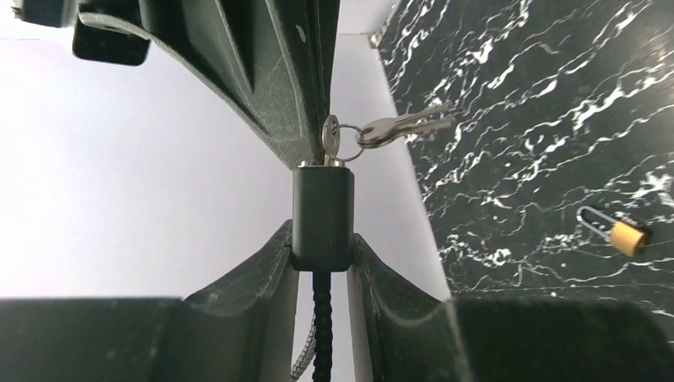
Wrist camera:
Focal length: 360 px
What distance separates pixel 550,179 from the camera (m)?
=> 0.466 metres from the camera.
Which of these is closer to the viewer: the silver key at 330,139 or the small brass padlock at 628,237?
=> It looks like the silver key is nearer.
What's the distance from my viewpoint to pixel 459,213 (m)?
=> Estimated at 0.658 metres.
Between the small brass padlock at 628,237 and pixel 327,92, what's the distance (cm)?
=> About 40.4 centimetres.
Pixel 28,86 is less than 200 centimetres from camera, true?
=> Yes.
